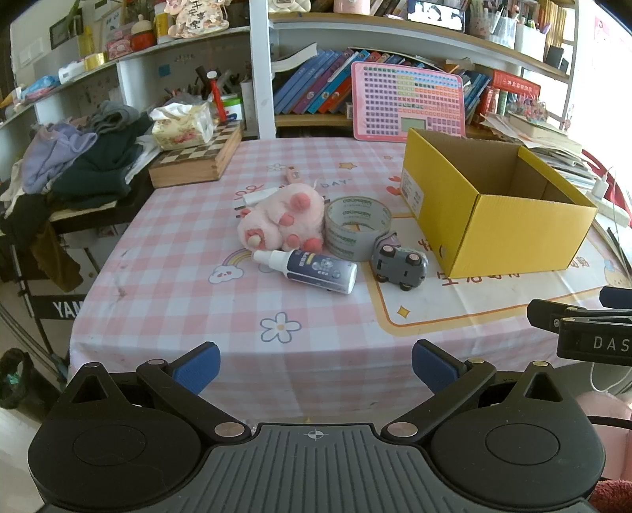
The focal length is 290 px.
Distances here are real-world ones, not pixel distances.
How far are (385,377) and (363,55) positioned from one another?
0.748m

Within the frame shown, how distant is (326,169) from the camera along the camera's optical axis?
0.541 m

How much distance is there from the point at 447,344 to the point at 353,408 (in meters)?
0.137

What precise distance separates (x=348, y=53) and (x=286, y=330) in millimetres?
713

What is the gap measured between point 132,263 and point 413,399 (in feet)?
1.344

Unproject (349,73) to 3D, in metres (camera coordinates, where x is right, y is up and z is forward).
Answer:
(0.086, 0.521, 0.645)

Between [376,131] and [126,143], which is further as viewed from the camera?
[376,131]

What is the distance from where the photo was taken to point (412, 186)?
420mm

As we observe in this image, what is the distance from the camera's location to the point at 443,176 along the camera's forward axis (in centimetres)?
31.6

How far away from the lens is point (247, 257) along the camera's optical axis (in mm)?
359

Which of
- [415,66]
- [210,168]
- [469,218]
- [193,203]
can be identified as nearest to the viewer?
[469,218]

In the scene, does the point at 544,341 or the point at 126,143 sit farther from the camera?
the point at 126,143

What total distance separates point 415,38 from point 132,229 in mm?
934

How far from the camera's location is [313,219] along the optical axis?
13.17 inches

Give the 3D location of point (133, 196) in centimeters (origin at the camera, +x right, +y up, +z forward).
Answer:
(-35.1, 14.5, 47.2)

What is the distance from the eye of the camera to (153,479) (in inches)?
1.58

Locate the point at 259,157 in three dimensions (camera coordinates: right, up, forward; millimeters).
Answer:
(-124, 248, 595)

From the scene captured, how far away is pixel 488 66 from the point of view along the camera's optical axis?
2.180ft

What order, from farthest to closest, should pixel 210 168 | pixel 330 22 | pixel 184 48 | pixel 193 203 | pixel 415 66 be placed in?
pixel 184 48, pixel 415 66, pixel 330 22, pixel 210 168, pixel 193 203

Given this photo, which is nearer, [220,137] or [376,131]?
[220,137]

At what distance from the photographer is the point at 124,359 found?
0.268 meters

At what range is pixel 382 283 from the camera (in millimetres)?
325

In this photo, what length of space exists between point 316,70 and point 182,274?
63.0cm
